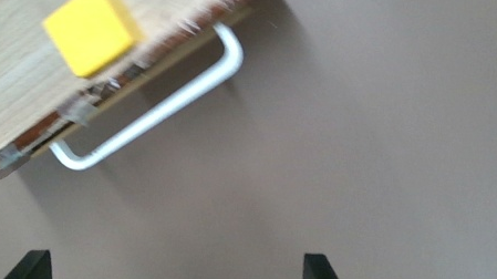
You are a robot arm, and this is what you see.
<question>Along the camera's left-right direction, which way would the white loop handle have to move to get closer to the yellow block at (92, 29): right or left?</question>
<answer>left</answer>
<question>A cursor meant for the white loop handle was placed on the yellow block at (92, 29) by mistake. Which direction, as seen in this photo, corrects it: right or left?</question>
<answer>right</answer>
